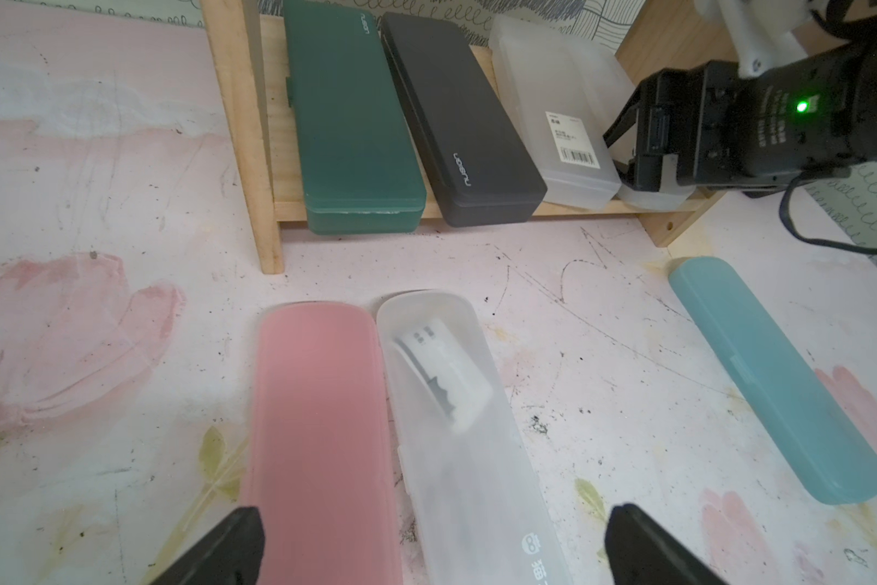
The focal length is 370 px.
<question>What's the lateral misalignment of the pink case located at x=322, y=430 relative to the jaws in cm? Spell it out.</question>
<answer>six centimetres to the left</answer>
<question>my fingertips and the frosted case located at x=462, y=481: how far apart in cm? Spell it out.</question>
<answer>fourteen centimetres</answer>
<question>Checking: how far is the blue case located at x=773, y=379 from my camera right now in cm? Spell it out.</question>
<answer>thirty-one centimetres</answer>
<question>Robot, how far forward along the tool axis is the pink case located at x=322, y=430 from your fingertips in cm? Spell it out.</question>
<answer>ten centimetres</answer>
